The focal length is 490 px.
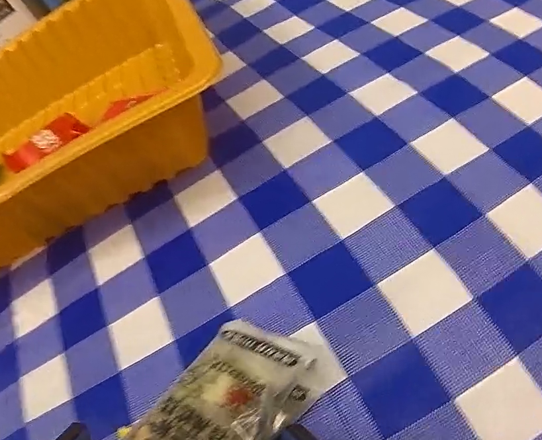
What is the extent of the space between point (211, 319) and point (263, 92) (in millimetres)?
151

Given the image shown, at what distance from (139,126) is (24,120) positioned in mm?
218

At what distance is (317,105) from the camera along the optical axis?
0.271 m

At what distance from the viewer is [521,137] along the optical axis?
0.212 metres

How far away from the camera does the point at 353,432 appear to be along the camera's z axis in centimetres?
15.7

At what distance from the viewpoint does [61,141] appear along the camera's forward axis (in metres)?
0.298

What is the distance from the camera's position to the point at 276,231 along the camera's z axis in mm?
224

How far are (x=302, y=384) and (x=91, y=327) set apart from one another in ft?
0.368

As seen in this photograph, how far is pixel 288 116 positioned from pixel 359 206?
8.1cm

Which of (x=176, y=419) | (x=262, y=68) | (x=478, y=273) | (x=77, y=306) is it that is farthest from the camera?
(x=262, y=68)

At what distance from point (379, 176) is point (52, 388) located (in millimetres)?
183

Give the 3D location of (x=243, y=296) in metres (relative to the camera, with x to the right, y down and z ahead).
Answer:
(-0.011, 0.032, 0.208)

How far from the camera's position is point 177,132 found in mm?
242

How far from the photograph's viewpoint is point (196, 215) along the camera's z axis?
248 millimetres

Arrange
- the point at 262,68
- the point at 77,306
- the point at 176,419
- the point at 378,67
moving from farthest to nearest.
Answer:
the point at 262,68
the point at 378,67
the point at 77,306
the point at 176,419

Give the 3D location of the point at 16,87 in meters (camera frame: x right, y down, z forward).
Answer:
(-0.203, -0.119, 0.364)

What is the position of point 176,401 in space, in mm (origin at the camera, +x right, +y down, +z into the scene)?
(-30, 58, 149)

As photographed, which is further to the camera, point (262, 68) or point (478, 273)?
point (262, 68)

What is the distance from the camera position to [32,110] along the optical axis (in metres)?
0.379

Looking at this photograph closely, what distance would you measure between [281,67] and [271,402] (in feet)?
0.719

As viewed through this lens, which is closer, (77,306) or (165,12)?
(77,306)

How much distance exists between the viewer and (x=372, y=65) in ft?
0.914

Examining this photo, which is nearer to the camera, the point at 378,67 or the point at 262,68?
the point at 378,67
